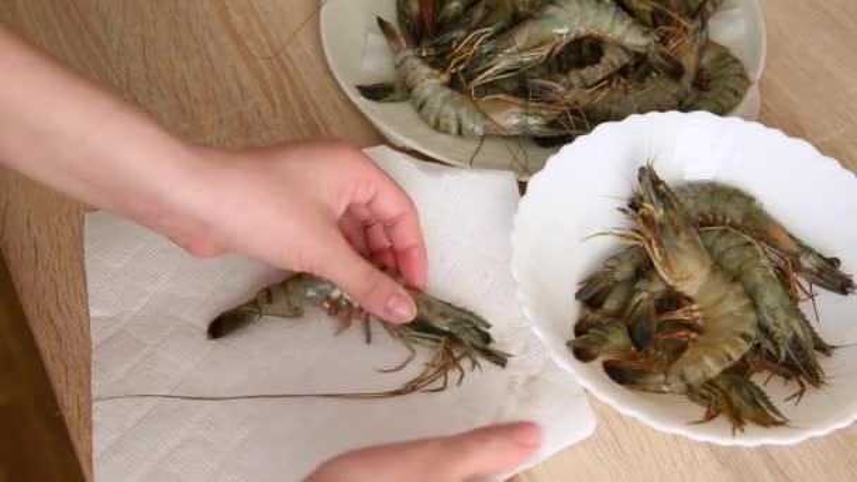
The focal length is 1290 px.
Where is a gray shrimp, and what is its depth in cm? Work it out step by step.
Location: (460, 104)
Endpoints: (358, 88), (565, 133)
Size in pixels = sqrt((565 - 358)**2 + (133 - 88)**2) = 212 px
Physical size ~ 12.4 cm
Depth = focal length * physical size / size in pixels = 1290 * 12.4 / 212 = 75.5 cm
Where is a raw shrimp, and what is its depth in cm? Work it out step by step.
Location: (338, 305)
Endpoints: (214, 319), (508, 355)
Size in pixels = sqrt((508 - 214)**2 + (355 - 319)**2) = 296 px
Physical size ~ 14.7 cm
Depth = focal length * physical size / size in pixels = 1290 * 14.7 / 296 = 64.1 cm
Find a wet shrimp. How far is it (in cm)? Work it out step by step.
Location: (694, 285)
Endpoints: (646, 167), (725, 367)
Size in pixels = sqrt((725 - 646)**2 + (367 - 167)**2) = 215 px
Physical size ~ 10.8 cm
Depth = focal length * physical size / size in pixels = 1290 * 10.8 / 215 = 64.8 cm
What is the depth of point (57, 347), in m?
0.638
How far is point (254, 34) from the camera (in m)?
0.785
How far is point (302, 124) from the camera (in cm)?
74.5
